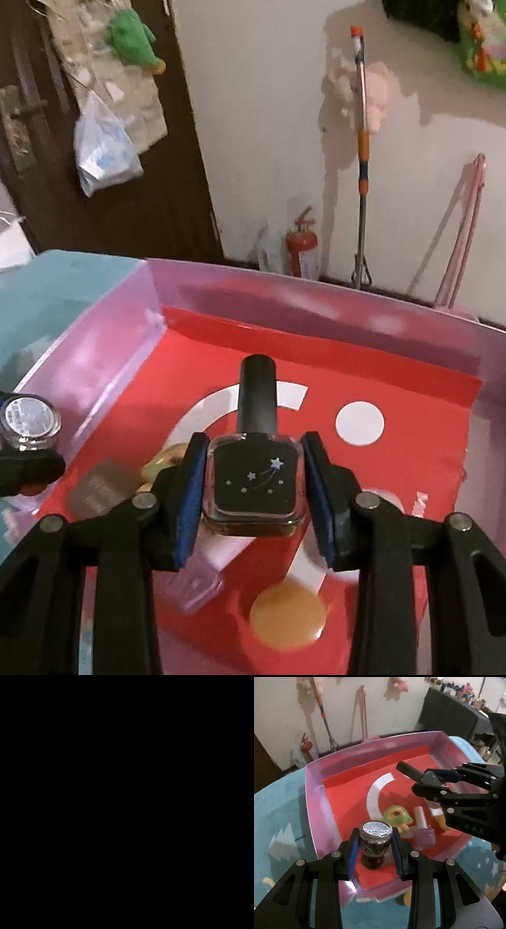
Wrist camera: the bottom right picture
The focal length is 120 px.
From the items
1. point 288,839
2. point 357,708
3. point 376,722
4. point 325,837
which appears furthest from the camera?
point 376,722

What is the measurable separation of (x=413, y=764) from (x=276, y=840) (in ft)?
1.150

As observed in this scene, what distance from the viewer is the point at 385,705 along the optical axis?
0.918 metres

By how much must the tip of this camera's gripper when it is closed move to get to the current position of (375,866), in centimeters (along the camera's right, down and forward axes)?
(0.3, 3.0, -2.4)

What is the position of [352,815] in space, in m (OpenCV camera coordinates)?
(-0.049, 0.021, 0.207)

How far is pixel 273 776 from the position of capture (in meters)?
0.830

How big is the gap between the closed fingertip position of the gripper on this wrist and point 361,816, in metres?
0.080

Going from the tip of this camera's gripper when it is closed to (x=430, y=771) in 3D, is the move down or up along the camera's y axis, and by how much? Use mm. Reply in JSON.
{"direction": "up", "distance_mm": 77}

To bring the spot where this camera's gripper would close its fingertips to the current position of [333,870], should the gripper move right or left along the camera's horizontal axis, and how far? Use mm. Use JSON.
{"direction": "left", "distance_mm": 20}

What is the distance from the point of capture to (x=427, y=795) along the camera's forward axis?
139 mm

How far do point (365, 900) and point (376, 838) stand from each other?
11.5cm

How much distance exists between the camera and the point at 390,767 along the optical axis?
0.249m

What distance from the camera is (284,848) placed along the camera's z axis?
0.559ft

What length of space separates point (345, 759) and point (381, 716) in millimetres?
1192

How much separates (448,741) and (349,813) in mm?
276

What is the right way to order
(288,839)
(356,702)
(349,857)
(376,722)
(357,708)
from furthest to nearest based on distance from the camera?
1. (376,722)
2. (357,708)
3. (356,702)
4. (288,839)
5. (349,857)

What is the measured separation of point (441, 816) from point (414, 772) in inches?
3.90

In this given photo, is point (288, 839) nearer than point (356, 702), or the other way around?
point (288, 839)

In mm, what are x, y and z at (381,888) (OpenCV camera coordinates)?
(3, 130, 148)

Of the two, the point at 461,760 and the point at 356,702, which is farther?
the point at 356,702

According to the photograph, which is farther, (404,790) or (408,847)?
(404,790)

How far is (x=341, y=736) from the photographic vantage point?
107.1 cm

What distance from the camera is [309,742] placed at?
0.902 m

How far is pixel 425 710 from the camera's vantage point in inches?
41.12

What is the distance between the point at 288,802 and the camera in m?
0.210

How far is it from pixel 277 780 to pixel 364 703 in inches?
40.08

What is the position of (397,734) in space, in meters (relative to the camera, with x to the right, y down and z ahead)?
(0.234, -0.884, 1.360)
